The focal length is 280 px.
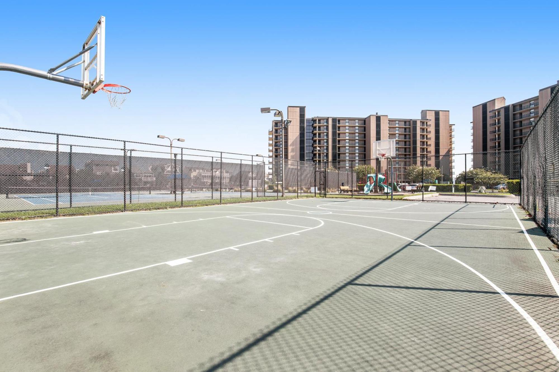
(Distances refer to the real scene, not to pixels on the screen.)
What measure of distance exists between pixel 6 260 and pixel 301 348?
6054mm

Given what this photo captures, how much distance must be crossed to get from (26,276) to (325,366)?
4.84 m

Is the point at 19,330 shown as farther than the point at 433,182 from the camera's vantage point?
No

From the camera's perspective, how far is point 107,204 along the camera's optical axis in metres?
17.6

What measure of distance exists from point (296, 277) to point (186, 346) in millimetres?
2154

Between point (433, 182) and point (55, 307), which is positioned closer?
point (55, 307)

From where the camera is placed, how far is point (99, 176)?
15445mm

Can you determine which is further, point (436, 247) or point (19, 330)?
point (436, 247)

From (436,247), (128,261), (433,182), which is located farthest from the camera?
(433,182)

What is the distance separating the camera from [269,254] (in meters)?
5.80

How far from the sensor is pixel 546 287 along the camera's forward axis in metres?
4.04

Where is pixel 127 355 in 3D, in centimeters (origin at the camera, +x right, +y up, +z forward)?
(-131, -146, 242)

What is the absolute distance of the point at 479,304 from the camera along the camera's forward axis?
11.4 ft

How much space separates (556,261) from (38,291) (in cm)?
869

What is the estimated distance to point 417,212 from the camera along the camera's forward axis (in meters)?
14.3

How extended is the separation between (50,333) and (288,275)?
9.66 feet

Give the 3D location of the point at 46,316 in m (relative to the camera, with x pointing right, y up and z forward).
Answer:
(-2.59, -1.46, 3.13)

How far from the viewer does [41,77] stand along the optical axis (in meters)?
7.59

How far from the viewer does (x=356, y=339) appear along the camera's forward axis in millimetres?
2695

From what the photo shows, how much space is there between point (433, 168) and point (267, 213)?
71597 millimetres

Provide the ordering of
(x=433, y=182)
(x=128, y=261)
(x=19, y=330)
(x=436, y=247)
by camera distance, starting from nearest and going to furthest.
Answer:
(x=19, y=330), (x=128, y=261), (x=436, y=247), (x=433, y=182)

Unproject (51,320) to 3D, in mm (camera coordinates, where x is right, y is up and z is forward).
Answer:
(-2467, -1457, 3045)

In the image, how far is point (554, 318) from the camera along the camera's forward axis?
312 cm
